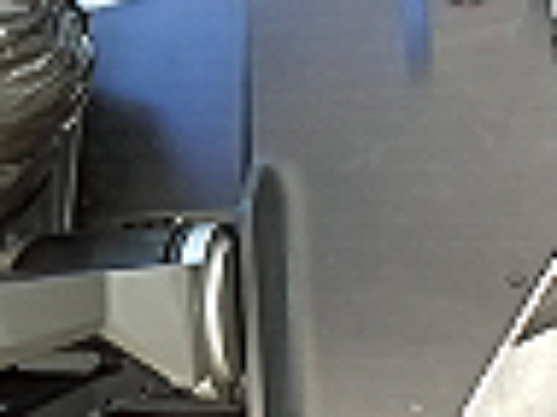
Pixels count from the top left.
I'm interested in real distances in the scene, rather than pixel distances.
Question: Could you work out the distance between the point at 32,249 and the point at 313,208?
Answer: ~21 cm

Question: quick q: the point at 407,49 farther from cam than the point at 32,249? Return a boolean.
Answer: true

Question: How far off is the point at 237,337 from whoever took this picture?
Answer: ~35 cm

